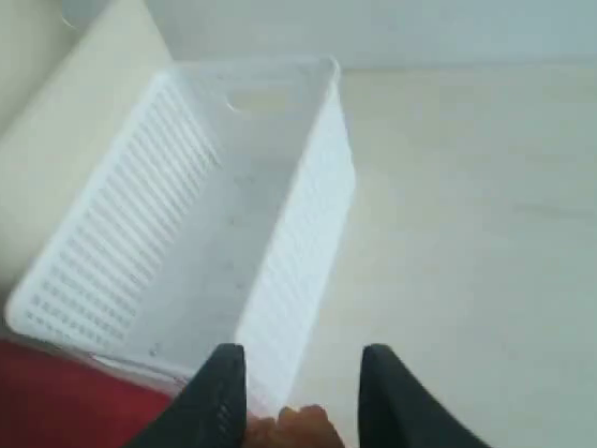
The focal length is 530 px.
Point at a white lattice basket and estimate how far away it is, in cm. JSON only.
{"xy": [196, 243], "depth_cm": 39.4}
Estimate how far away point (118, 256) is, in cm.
35.5
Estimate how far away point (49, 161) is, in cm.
31.3
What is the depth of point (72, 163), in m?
0.33
